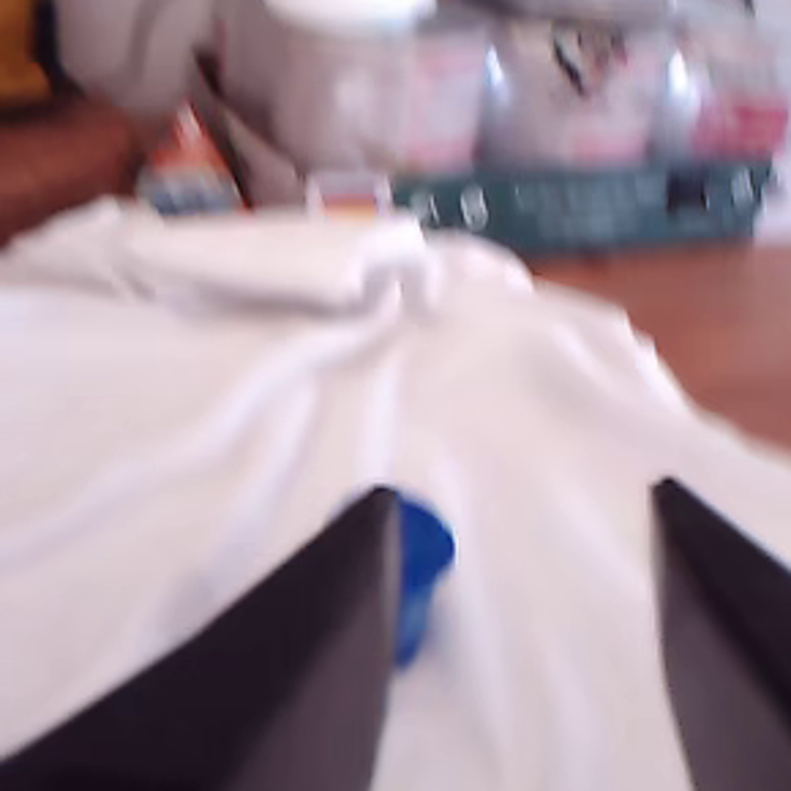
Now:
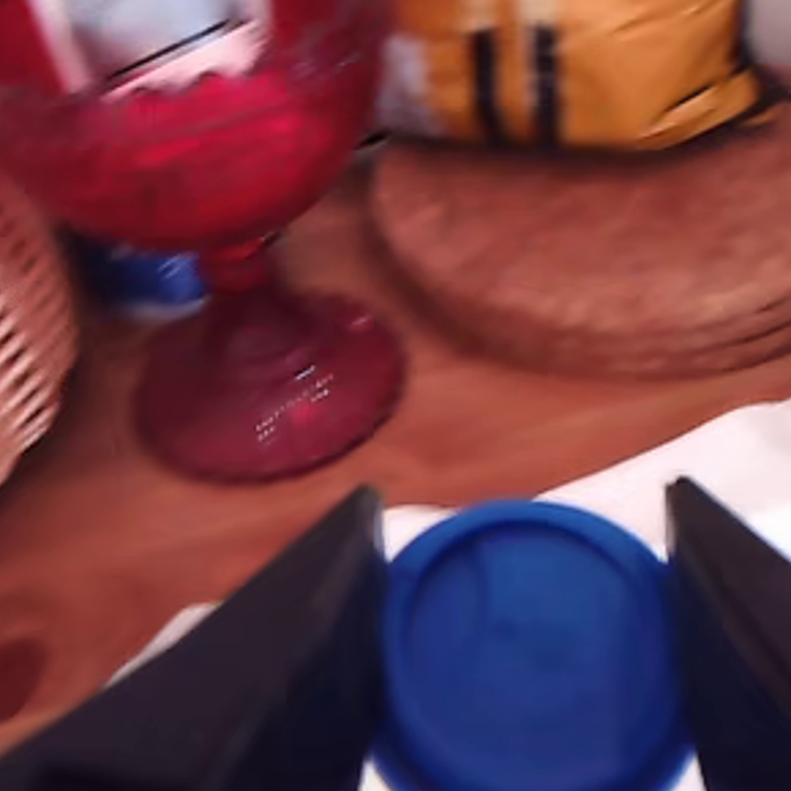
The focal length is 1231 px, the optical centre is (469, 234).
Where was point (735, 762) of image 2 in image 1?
on the gripper
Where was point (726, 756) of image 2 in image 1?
on the gripper
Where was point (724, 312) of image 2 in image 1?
out of view
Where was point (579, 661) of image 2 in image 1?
moved
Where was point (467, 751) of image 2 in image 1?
moved
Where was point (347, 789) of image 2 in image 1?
on the gripper
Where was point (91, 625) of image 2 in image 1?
out of view
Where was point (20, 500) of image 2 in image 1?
out of view
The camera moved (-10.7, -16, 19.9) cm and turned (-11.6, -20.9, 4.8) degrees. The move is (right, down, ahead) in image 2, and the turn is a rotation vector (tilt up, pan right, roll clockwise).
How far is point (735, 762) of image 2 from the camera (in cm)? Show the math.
Match in image 1: it moves with the camera, so can't triangulate
Depth by eye ≈ 10.3 cm
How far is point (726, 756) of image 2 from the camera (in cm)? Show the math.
Match in image 1: it moves with the camera, so can't triangulate
Depth by eye ≈ 10.5 cm
